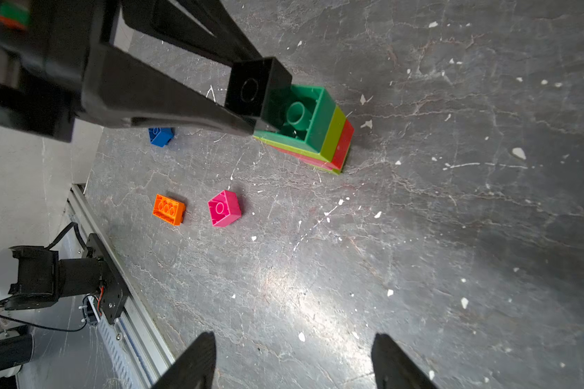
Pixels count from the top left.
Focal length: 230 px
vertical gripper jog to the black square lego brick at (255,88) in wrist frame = up 3.4 inches
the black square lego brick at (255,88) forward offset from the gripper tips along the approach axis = 3.5 inches
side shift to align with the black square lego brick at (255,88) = left 1.0 inches
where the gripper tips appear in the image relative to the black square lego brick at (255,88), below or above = below
